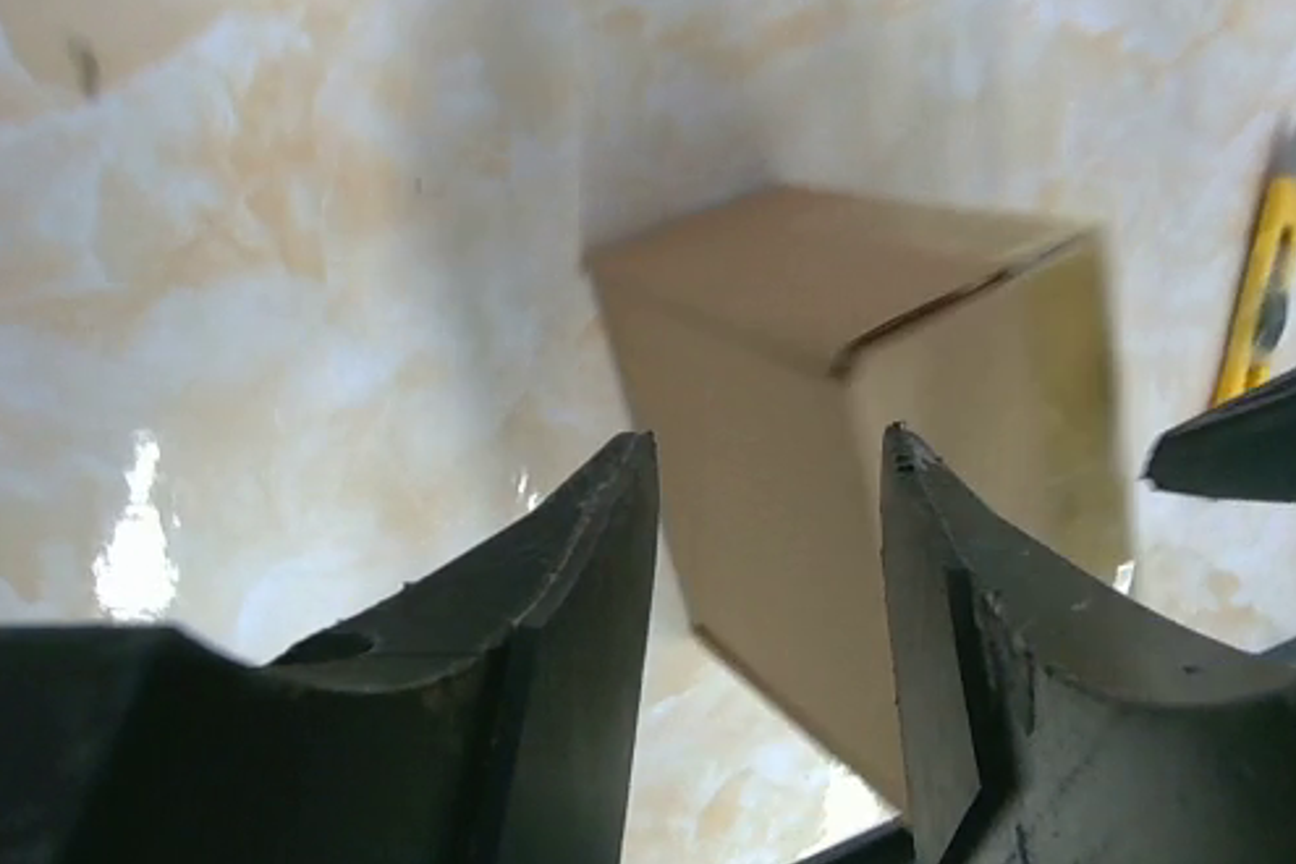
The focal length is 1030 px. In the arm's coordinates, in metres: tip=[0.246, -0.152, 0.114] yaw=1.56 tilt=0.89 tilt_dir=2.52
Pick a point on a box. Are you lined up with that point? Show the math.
Box: pixel (784, 323)
Where the gripper would land if lowered vertically: (504, 343)
Error right in the picture ~ 0.021 m
Error up in the picture ~ 0.014 m
Picture right, in the arm's axes = (cos(yaw), sin(yaw)) = (cos(1.56), sin(1.56)) = (0.011, 1.000)
Picture up, in the arm's axes = (-sin(yaw), cos(yaw)) = (-1.000, 0.011)
Move = error right * picture right + error up * picture up = 0.021 * (0.011, 1.000) + 0.014 * (-1.000, 0.011) = (-0.014, 0.021) m
Target = tip + move = (0.246, -0.152) + (-0.014, 0.021) = (0.232, -0.131) m
Distance to move = sqrt((-0.014)**2 + 0.021**2) = 0.025 m
Lined up (within 0.02 m)? 0.025 >= 0.02, so no
